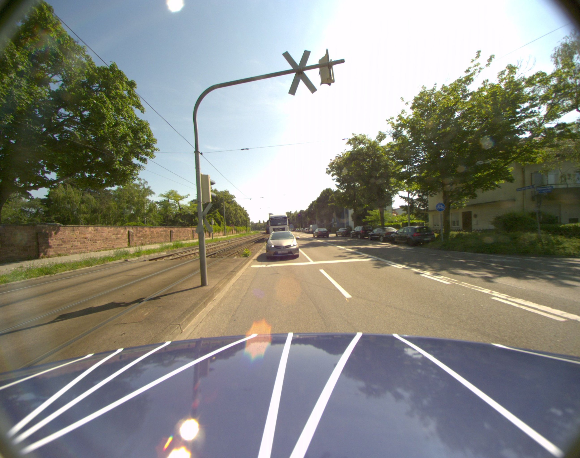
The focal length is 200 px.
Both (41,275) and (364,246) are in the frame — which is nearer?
(41,275)

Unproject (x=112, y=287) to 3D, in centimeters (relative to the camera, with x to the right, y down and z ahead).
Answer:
(-536, 170, 612)

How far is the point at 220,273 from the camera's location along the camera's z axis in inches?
294

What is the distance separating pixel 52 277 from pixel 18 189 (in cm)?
848

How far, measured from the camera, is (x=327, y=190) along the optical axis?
207 ft

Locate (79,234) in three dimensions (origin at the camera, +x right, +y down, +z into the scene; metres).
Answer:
(-15.05, 0.22, 14.51)

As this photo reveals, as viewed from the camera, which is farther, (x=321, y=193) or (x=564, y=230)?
(x=321, y=193)

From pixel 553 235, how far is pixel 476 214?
28.8 feet

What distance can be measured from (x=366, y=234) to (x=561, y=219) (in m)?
15.2

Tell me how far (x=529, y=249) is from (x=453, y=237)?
478cm

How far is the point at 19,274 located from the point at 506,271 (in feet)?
55.8

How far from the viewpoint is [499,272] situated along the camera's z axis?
659cm

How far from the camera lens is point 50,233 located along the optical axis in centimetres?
1263

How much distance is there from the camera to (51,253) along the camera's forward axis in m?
12.7

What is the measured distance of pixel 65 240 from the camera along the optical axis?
13533mm

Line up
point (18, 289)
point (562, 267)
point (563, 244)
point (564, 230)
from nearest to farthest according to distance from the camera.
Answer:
point (18, 289), point (562, 267), point (563, 244), point (564, 230)

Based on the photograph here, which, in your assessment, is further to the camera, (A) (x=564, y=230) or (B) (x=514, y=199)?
(B) (x=514, y=199)

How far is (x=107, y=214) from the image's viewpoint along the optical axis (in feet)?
145

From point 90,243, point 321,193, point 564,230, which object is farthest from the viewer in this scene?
point 321,193

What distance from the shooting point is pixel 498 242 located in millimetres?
11209

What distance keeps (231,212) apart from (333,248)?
59203 mm

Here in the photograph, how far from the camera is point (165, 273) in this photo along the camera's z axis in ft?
26.0

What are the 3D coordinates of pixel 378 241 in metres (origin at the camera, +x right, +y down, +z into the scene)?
(9.20, 1.10, 21.54)
